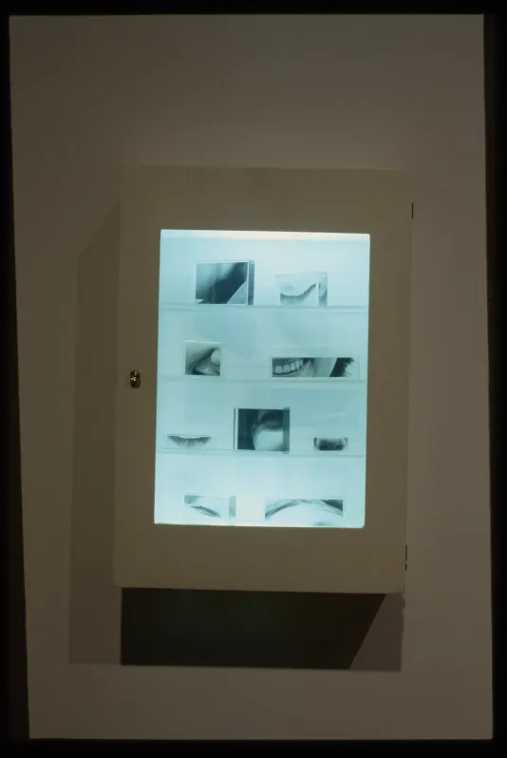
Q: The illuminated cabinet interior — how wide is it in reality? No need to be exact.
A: The physical width of the illuminated cabinet interior comes out to 1 ft.
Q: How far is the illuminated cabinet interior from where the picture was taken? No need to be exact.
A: The camera depth at the illuminated cabinet interior is 5 ft.
